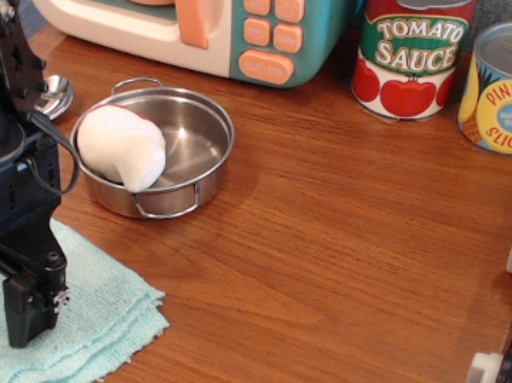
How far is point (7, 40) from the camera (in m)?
0.352
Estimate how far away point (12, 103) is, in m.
0.371
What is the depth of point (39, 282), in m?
0.411
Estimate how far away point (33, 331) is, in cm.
44.0
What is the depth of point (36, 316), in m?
0.437
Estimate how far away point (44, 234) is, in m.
0.412
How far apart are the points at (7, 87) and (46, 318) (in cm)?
12.9
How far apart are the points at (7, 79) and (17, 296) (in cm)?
10.4
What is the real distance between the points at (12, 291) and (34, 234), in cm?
2.9
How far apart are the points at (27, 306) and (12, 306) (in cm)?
1.0
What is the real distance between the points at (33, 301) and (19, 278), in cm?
1.4
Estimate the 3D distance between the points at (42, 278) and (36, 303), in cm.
1.4
